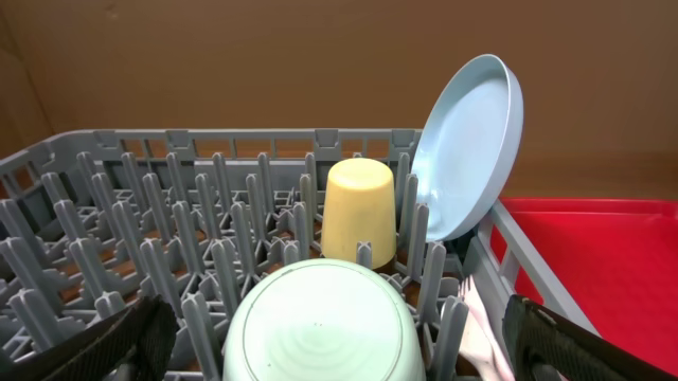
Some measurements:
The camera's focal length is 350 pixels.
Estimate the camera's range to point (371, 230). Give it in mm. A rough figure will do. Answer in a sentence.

From the viewpoint of this photo, point (371, 230) is 296 mm away.

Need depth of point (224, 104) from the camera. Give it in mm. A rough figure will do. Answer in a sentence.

Measured from the camera, point (224, 104) is 577 mm away.

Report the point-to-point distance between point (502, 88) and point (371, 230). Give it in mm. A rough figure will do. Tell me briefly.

Straight-line distance, point (502, 88) to point (371, 230): 172 mm.

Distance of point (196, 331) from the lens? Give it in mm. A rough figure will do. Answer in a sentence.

From the lens, point (196, 331) is about 209 mm away.

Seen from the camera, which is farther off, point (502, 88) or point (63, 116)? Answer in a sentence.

From the camera's viewpoint, the farther of point (502, 88) and point (63, 116) is point (63, 116).

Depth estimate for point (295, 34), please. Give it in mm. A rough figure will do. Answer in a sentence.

The distance from the camera to point (295, 34) comes out to 519 mm.

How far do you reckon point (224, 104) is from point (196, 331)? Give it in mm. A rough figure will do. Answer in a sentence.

Taking depth into account, point (224, 104) and point (196, 331) are 448 mm apart.

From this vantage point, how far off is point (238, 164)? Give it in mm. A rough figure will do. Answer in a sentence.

Point (238, 164) has a depth from the camera of 439 mm.

